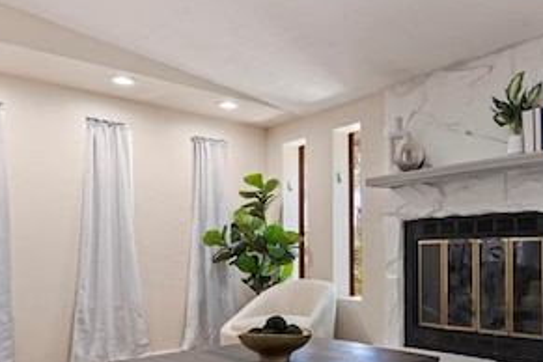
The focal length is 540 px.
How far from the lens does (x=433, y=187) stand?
3818 millimetres

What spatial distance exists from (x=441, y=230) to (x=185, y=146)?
2.58 metres

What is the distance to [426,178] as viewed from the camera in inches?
143

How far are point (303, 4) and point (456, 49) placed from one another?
104cm

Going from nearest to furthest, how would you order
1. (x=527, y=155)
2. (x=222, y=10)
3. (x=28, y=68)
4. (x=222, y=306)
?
(x=527, y=155), (x=222, y=10), (x=28, y=68), (x=222, y=306)

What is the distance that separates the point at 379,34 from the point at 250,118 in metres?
2.14

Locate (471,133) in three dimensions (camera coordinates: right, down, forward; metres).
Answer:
(1.38, -0.34, 3.60)

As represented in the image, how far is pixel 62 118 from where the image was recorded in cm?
475

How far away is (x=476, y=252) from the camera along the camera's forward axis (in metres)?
3.44

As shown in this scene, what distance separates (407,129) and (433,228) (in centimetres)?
79

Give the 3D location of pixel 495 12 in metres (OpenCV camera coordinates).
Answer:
(1.30, -0.97, 3.07)

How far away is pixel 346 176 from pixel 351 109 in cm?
61

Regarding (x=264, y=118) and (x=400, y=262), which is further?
(x=264, y=118)

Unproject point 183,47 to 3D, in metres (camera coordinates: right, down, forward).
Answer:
(-0.57, -0.91, 4.21)

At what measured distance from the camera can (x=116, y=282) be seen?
15.5ft

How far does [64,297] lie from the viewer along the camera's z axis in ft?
14.9

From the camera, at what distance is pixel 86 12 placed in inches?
156

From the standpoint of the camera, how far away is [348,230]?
489 centimetres

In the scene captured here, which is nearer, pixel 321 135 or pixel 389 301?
pixel 389 301

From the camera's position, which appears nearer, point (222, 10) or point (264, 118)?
point (222, 10)

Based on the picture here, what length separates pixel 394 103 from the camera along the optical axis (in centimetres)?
422

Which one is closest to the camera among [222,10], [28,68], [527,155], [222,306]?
[527,155]

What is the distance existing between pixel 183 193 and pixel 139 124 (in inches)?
26.9
